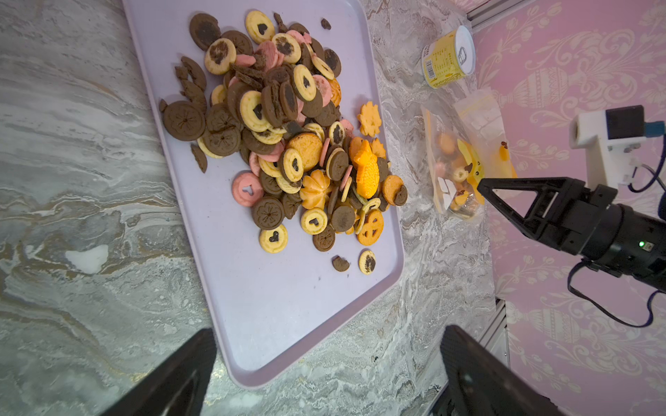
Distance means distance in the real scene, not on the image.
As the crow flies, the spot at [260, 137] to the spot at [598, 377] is 35.9 in.
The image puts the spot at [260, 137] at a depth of 8.1 in.
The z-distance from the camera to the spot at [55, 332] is 6.0 in.
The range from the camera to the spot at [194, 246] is 7.5 in.
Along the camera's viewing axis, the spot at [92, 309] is 6.4 in out.
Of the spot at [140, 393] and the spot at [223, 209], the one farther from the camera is the spot at [223, 209].
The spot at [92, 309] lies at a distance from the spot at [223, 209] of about 4.2 in.
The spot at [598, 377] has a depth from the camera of 22.9 in.
